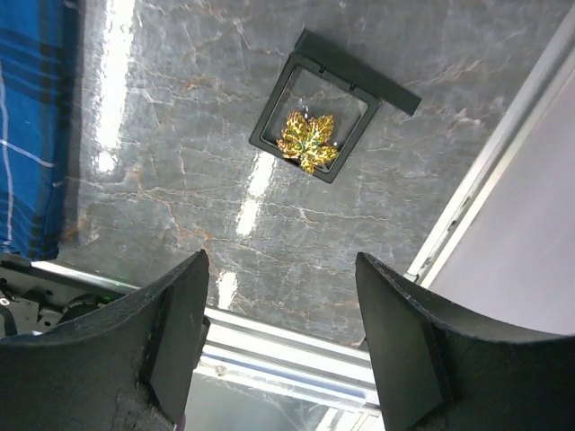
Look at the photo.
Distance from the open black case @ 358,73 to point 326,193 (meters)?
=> 0.091 m
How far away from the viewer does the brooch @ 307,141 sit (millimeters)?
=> 247 mm
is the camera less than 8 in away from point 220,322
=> no
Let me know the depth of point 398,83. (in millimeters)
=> 240 mm
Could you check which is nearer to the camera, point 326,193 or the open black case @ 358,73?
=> the open black case @ 358,73
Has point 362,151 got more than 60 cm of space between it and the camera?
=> no
